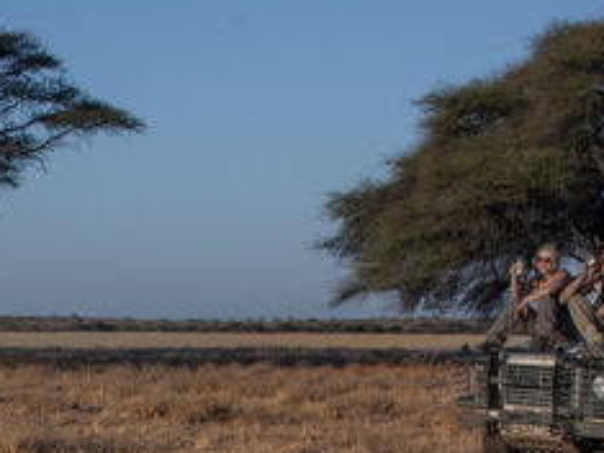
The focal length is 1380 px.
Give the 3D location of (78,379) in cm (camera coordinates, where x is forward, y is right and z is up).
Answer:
(2554, -414, -286)

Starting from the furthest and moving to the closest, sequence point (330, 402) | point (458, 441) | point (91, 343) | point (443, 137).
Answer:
1. point (91, 343)
2. point (443, 137)
3. point (330, 402)
4. point (458, 441)

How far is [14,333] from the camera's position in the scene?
77.9 metres

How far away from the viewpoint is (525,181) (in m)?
27.0

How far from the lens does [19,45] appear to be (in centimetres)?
3065

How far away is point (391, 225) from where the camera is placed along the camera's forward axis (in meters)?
29.5

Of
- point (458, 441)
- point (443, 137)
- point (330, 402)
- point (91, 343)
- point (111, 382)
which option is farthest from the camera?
point (91, 343)

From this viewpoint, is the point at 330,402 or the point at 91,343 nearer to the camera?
the point at 330,402

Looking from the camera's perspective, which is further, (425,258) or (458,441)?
(425,258)

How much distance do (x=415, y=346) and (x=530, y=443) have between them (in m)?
45.2

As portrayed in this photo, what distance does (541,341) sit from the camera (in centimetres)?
1208

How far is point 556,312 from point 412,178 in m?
20.2

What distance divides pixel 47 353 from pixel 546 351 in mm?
32495

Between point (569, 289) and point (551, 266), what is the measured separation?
0.28 metres

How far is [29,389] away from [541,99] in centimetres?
1272

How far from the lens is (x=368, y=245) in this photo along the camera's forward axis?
105 feet

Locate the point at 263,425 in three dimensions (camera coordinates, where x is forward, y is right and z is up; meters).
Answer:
(17.37, -0.49, -2.48)

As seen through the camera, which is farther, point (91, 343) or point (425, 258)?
point (91, 343)

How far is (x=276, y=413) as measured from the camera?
18956 millimetres

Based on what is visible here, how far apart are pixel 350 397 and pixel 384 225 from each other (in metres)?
9.02

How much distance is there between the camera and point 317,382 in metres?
25.2

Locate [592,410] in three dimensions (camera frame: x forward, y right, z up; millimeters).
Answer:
(11186, 2171, -1411)

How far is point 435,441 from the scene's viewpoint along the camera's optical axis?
1539 cm
